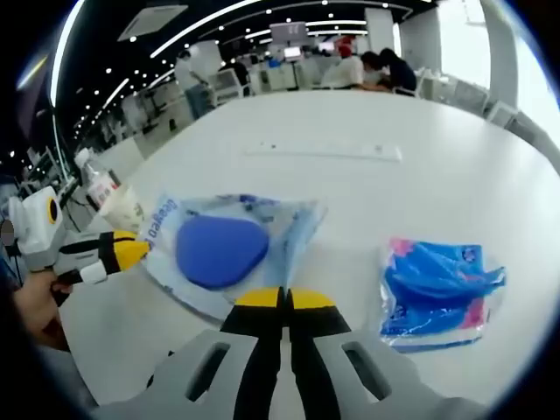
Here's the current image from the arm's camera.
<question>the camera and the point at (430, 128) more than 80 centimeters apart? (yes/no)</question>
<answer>no</answer>
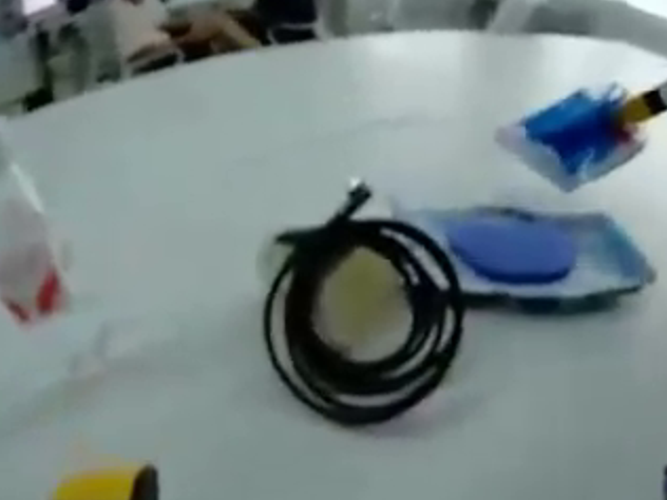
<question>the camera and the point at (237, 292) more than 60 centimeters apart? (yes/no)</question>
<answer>no</answer>
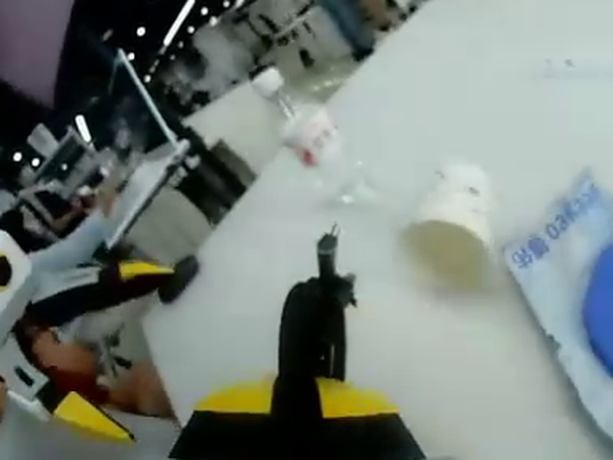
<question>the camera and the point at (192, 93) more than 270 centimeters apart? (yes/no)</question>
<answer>yes</answer>
